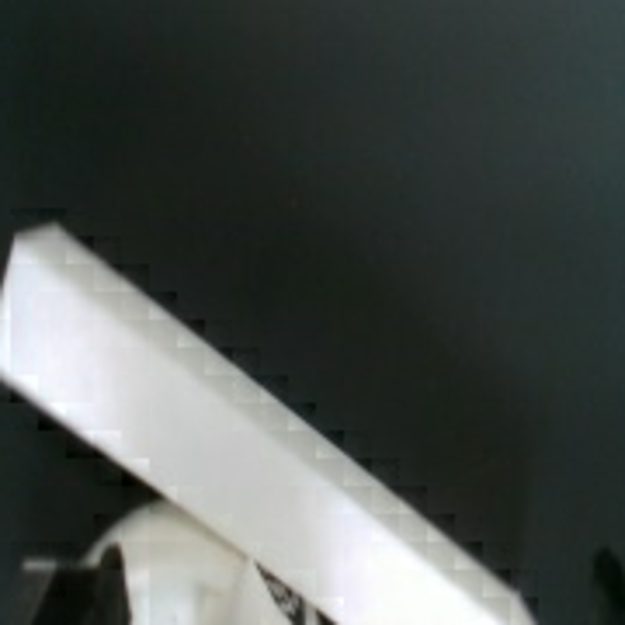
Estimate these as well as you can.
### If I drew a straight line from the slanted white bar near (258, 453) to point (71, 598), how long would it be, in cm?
Roughly 7.9 centimetres

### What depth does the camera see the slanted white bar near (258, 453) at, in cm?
Roughly 15.1 centimetres

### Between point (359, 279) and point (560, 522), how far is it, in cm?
Roughly 9.0 centimetres

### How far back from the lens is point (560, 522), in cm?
Roughly 19.8 centimetres

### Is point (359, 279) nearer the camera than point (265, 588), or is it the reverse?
Point (265, 588)

